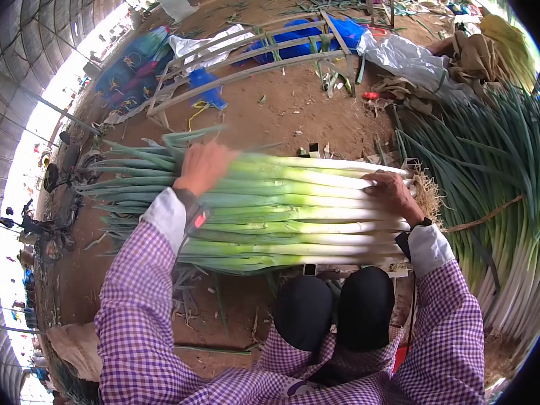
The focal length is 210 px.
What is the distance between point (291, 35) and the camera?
3.513ft

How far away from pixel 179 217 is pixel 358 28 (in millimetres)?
1713

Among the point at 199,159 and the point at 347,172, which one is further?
the point at 347,172

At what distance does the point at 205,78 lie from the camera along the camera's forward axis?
3.572 feet

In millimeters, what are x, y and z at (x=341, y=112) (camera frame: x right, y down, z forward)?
(398, -484, 1008)

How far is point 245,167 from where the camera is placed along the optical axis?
0.441 meters

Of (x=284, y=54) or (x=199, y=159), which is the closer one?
(x=199, y=159)

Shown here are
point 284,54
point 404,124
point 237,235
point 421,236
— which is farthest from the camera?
point 284,54

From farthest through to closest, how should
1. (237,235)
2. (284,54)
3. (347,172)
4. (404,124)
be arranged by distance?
(284,54) > (404,124) > (347,172) > (237,235)

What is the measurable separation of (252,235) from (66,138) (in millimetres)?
2115

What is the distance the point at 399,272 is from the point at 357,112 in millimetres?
835

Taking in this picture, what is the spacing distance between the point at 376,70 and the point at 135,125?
2.293 metres

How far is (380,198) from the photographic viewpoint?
0.421 meters

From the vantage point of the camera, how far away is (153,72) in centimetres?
159.4

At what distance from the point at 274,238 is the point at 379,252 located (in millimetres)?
245

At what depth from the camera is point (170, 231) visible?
1.002ft

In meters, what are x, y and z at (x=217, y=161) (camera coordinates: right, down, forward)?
(-0.110, -0.085, 0.420)

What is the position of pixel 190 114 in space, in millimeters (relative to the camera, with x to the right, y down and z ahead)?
(-593, -667, 1383)

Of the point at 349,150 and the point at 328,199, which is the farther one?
the point at 349,150

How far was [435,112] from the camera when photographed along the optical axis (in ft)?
2.477

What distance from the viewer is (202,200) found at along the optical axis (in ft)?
1.343

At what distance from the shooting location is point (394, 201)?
391mm

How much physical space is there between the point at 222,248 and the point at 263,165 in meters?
0.202
